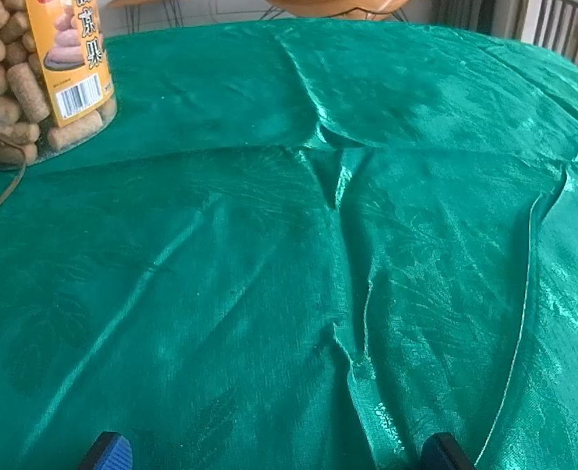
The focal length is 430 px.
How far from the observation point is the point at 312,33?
418mm

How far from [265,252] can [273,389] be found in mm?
58

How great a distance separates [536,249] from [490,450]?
0.102m

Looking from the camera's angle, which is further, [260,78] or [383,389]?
[260,78]

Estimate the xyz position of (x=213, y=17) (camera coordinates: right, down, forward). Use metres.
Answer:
(-0.422, -1.322, 2.317)

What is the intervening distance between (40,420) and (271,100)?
9.06 inches

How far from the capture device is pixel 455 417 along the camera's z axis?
0.111 metres

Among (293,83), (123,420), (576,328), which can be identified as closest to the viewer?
(123,420)

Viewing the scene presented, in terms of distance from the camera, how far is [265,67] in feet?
1.077

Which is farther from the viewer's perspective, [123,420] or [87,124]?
[87,124]

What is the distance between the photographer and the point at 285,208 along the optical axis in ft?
0.604

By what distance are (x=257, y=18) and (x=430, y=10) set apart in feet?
3.352

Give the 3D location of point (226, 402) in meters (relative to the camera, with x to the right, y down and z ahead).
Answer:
(-0.018, 0.047, 0.115)

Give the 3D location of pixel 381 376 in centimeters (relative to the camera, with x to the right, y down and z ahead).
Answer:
(2.8, 4.2, 12.2)

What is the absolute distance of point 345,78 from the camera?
12.24 inches

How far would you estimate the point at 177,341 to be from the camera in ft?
0.432

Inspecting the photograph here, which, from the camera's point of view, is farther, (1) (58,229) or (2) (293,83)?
(2) (293,83)

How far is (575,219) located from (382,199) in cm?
10.8

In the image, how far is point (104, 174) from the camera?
20.9 cm

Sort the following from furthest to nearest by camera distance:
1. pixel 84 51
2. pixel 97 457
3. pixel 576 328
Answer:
1. pixel 84 51
2. pixel 576 328
3. pixel 97 457

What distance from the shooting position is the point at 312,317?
0.458ft

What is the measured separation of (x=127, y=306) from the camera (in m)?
0.142

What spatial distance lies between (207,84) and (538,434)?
0.958 ft
